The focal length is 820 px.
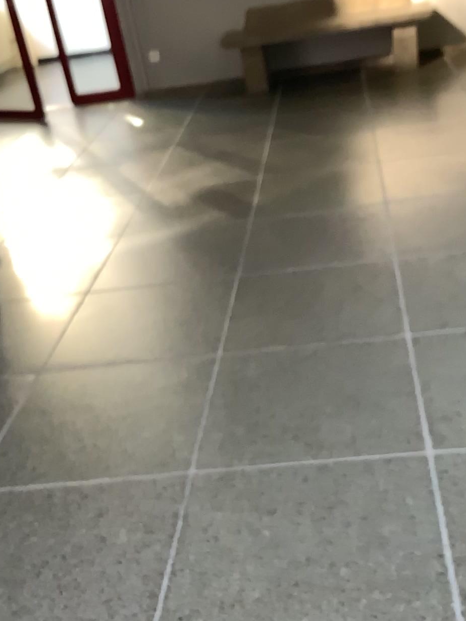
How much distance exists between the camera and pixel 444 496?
6.89 feet

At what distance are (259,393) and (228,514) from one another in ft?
1.89

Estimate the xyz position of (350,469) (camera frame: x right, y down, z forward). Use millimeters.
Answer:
(326, 444, 2268)

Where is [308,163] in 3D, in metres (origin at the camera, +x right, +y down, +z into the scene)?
(0.44, -0.87, 4.78)

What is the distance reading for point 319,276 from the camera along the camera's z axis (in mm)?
3420

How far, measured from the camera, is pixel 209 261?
3.77 m

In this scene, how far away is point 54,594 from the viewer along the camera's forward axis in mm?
2051

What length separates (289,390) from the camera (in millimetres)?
2683

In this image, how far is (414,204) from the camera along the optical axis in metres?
3.94

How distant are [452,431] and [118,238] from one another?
2.37 meters

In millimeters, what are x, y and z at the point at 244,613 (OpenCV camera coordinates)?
(25, 696, 1880)

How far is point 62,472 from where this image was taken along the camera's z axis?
250 centimetres

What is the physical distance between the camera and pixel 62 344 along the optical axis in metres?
3.27

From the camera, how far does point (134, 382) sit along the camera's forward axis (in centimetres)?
291
